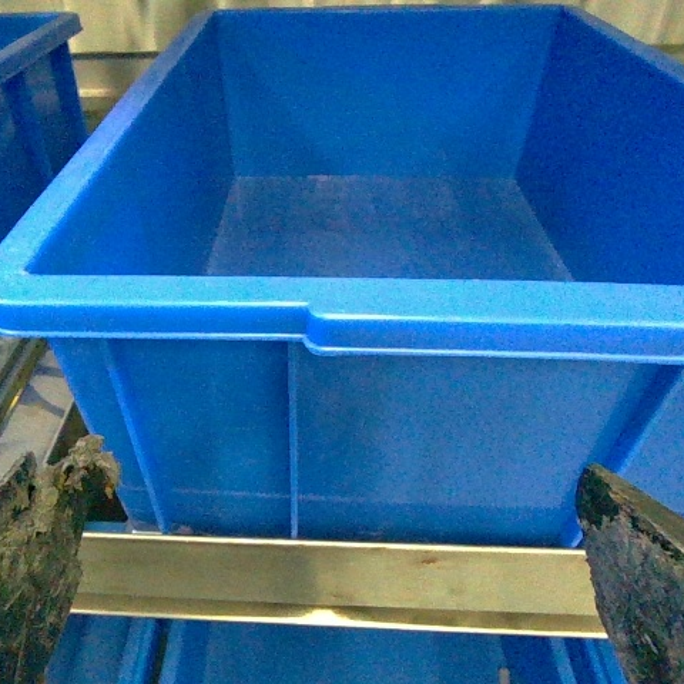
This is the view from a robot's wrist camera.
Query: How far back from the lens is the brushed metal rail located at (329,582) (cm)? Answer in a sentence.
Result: The distance from the camera to the brushed metal rail located at (329,582) is 27.6 cm.
